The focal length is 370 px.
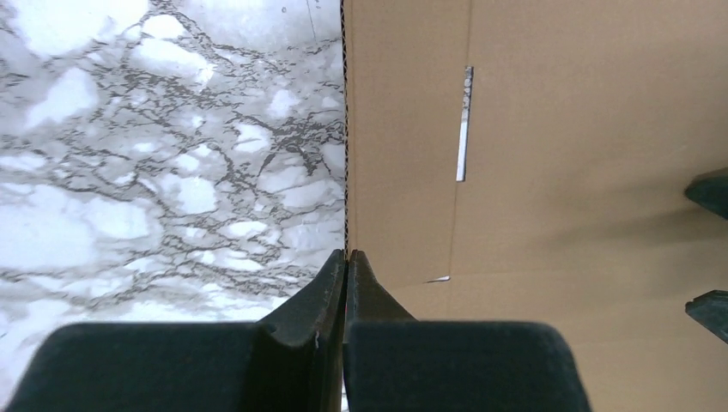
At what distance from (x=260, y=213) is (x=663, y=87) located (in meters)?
0.224

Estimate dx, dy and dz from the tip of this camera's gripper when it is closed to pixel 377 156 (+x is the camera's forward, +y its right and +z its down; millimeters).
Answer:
(46, 12, -47)

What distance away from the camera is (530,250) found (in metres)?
0.226

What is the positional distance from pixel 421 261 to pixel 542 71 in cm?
12.0

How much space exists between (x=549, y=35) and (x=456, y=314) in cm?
16.7

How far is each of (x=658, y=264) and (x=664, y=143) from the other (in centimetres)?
8.1

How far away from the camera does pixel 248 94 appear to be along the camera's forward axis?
18.1cm

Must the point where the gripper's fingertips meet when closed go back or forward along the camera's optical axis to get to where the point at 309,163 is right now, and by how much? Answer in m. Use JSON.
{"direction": "forward", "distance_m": 0.047}

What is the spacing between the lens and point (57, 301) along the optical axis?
0.708ft

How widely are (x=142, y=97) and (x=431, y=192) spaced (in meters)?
0.153

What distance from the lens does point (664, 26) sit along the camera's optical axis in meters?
0.182

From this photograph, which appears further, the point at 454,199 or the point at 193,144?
the point at 454,199

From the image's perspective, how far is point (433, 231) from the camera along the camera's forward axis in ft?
0.705

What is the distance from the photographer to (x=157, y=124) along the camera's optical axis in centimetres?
18.3

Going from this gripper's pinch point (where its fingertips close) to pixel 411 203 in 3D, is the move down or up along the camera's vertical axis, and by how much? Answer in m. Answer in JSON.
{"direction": "up", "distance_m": 0.022}

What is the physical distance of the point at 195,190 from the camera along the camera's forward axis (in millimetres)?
197

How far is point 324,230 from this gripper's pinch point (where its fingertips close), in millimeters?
65

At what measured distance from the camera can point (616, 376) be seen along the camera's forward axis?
0.272m

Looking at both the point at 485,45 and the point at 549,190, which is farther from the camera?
the point at 549,190

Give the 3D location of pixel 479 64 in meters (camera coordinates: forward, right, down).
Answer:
(0.182, 0.055, -0.072)

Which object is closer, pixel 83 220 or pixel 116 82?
pixel 116 82

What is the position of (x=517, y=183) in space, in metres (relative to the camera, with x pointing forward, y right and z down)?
(0.208, 0.084, -0.015)

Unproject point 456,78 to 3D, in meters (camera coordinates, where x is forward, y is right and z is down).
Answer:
(0.183, 0.044, -0.065)

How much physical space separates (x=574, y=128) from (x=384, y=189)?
4.22 inches

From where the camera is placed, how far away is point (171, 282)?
217 mm
